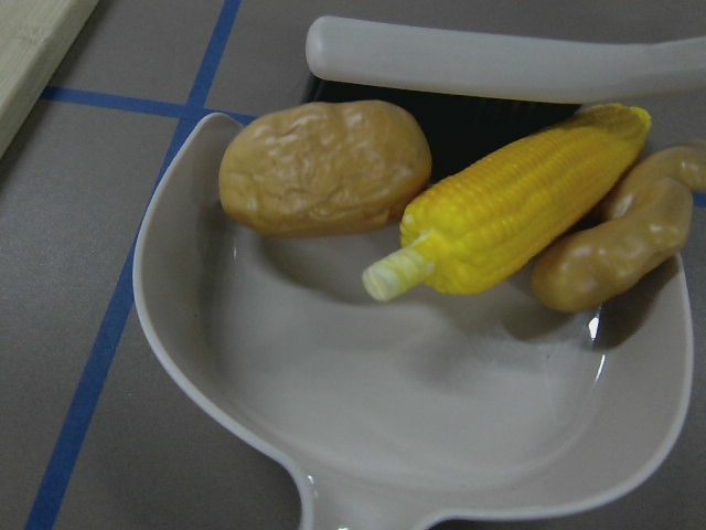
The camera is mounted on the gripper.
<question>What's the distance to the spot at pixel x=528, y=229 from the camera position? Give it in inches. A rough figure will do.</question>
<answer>8</answer>
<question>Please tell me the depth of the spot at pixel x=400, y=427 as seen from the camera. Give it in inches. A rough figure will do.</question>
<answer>8</answer>
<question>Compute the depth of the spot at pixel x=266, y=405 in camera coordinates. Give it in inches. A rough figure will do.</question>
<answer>8</answer>
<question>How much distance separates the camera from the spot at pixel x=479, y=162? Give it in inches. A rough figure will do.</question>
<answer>8</answer>
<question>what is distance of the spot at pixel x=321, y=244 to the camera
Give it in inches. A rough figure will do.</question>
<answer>10</answer>
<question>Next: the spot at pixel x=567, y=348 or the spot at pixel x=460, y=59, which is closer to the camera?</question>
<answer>spot at pixel x=460, y=59</answer>
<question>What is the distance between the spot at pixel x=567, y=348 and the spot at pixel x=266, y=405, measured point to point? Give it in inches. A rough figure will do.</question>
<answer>5</answer>
